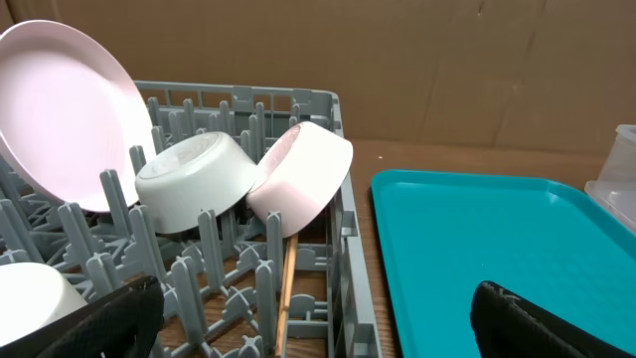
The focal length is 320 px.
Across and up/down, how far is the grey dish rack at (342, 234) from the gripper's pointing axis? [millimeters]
17 millimeters right, 65 millimeters down
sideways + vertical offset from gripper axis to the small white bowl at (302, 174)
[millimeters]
13 millimeters left, 41 millimeters down
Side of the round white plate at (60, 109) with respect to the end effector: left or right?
Left
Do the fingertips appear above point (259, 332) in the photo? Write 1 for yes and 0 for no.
1
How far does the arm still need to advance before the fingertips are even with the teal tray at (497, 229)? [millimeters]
254 millimeters
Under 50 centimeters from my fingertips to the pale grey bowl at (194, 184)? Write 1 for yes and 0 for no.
1
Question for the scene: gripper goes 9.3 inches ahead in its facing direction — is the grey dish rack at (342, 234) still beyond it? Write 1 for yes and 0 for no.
0
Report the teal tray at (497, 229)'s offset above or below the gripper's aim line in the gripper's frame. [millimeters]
154 millimeters down
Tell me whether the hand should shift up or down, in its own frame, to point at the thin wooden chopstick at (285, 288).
Down
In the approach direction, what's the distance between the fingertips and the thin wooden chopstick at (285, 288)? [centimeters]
12 centimeters
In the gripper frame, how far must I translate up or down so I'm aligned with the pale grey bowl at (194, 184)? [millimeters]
48 millimeters down
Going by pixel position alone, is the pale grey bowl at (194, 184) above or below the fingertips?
Above
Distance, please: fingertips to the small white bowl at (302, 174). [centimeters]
17 centimeters
